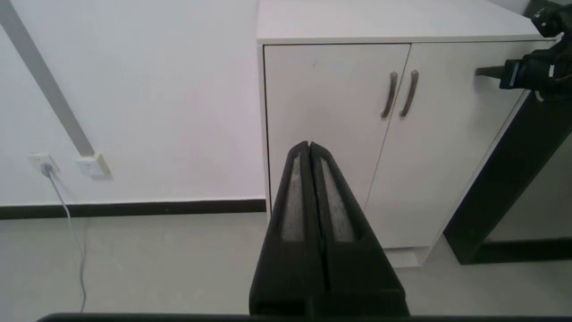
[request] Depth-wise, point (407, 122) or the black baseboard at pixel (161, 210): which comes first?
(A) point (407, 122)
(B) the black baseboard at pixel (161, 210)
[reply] (A)
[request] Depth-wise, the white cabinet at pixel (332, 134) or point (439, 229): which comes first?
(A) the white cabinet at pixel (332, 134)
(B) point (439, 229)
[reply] (A)
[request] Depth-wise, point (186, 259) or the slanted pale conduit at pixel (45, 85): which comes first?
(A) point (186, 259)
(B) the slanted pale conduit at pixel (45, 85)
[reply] (B)
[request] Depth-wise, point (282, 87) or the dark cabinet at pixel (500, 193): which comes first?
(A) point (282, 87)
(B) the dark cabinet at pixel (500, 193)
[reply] (A)
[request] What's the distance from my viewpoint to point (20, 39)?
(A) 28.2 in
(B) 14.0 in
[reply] (A)
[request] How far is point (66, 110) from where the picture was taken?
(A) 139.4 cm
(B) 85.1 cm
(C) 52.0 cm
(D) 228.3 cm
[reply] (B)
